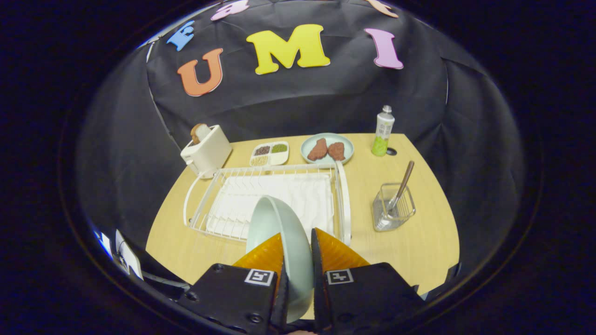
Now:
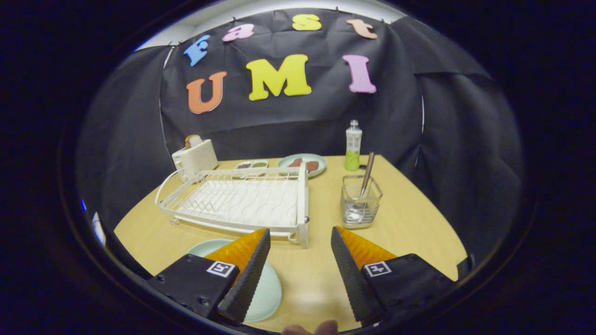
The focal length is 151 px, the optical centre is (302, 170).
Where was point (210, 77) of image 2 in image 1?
[204, 57]
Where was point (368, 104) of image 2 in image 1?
[392, 79]
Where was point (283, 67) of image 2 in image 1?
[293, 37]
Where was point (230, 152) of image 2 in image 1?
[242, 132]
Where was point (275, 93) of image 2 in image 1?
[287, 65]
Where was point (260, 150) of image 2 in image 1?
[275, 127]
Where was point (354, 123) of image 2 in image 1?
[386, 109]
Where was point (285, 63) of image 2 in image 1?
[295, 34]
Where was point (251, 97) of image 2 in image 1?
[258, 71]
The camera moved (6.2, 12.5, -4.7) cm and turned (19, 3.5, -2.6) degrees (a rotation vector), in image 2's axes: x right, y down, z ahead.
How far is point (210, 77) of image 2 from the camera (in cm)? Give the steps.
In image 1: (204, 57)
Lens distortion: too large to triangulate
Depth by eye ≈ 60.5 cm
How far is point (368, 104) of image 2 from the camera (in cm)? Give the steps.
In image 1: (392, 79)
Lens distortion: too large to triangulate
Depth by eye ≈ 70.7 cm
